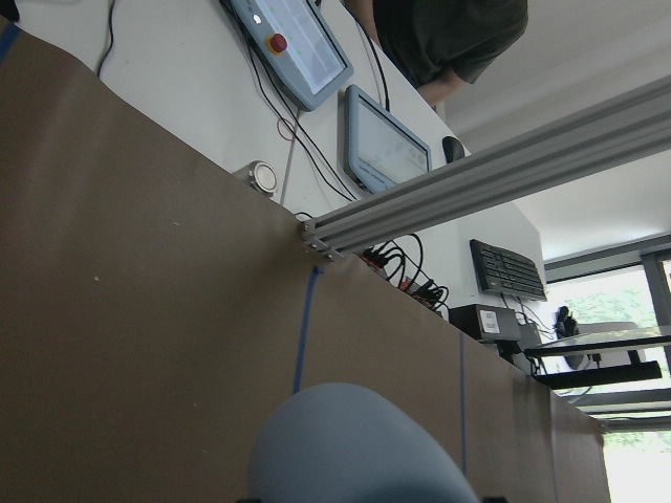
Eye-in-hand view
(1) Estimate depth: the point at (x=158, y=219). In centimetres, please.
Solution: around 46.8 centimetres
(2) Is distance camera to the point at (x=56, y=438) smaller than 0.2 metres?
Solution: no
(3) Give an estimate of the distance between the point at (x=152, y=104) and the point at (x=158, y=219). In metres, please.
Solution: around 0.240 metres
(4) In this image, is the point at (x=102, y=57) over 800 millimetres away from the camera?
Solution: no
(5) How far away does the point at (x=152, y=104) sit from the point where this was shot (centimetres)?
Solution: around 63.1 centimetres
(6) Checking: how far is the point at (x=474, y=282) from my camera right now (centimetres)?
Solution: around 113.8 centimetres
